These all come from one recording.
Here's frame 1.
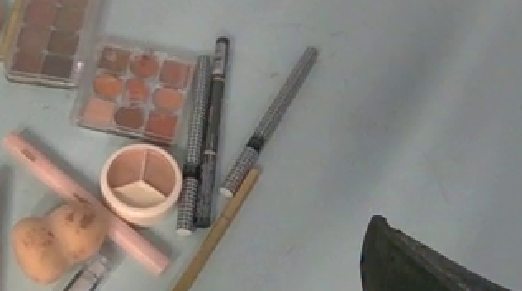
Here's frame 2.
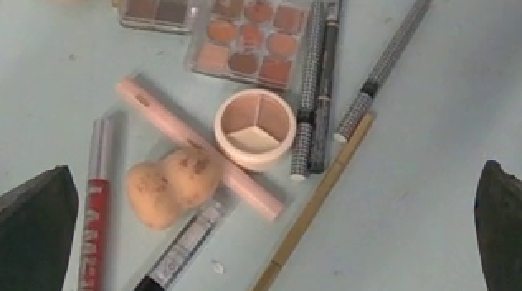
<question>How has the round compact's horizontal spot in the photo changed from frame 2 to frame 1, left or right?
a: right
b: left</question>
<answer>b: left</answer>
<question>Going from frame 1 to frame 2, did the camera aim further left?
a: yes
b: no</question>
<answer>a: yes</answer>
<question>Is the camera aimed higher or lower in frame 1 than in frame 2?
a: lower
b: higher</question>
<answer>b: higher</answer>
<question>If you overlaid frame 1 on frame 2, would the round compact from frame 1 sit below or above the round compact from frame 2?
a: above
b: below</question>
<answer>b: below</answer>
